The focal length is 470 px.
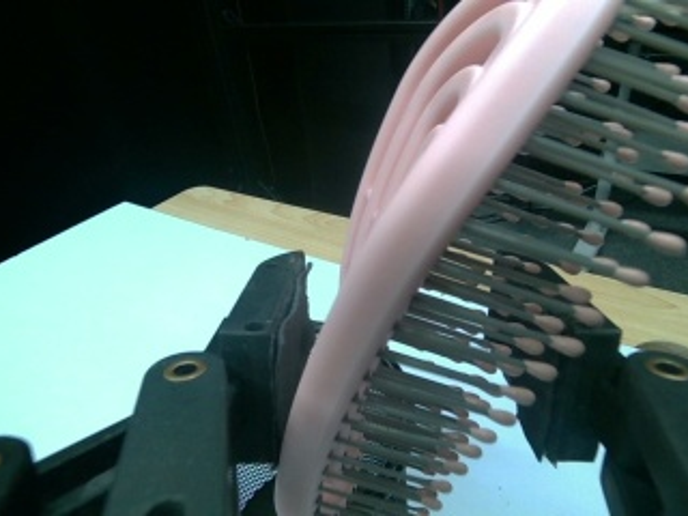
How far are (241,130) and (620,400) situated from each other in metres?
1.389

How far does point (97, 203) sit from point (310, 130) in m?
0.618

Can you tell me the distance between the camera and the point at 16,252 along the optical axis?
3.612 ft

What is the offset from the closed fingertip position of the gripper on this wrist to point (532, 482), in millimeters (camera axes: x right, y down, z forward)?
(79, 103, 110)

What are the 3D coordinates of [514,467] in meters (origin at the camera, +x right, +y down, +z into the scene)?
(0.086, 0.105, 0.230)

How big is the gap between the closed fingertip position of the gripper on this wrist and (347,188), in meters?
1.439

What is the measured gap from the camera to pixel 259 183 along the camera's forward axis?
1.460 metres

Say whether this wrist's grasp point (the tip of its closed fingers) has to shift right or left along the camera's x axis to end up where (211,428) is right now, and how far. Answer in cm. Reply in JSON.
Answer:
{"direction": "left", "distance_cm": 2.9}

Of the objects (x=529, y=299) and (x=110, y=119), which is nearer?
(x=529, y=299)

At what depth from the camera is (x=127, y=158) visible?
1.253m

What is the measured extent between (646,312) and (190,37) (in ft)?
4.368

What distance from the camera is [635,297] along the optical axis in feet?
1.135

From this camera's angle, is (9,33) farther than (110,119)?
No

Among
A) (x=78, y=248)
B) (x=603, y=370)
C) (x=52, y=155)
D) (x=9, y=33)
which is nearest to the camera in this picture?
(x=603, y=370)

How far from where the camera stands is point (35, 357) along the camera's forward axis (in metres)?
0.340

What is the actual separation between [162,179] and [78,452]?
4.561 feet

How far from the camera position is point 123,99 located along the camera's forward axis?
1205mm

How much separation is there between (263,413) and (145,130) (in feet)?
4.444

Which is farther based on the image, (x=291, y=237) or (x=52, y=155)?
(x=52, y=155)

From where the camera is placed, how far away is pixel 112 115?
1193 millimetres

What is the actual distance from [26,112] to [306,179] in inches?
28.99

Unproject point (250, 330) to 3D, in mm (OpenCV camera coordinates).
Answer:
(-15, 12, 76)

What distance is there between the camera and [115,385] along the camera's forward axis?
30.9 cm

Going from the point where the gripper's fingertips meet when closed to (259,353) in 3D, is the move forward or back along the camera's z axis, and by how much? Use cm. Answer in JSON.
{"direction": "back", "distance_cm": 3.8}

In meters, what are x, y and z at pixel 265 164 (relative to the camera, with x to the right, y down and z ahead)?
(-0.240, -0.288, 1.449)

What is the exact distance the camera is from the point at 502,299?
0.073 m

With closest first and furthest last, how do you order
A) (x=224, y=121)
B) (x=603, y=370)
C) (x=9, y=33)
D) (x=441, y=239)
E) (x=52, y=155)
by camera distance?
(x=441, y=239)
(x=603, y=370)
(x=9, y=33)
(x=52, y=155)
(x=224, y=121)
